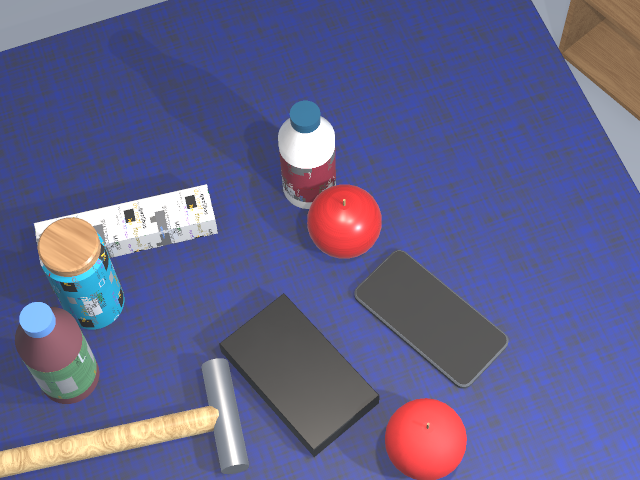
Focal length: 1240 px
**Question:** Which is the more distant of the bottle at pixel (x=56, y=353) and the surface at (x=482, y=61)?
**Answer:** the surface at (x=482, y=61)

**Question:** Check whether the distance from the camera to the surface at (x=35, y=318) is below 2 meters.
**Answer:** yes

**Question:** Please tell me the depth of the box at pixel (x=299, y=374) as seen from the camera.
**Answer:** around 1.21 meters

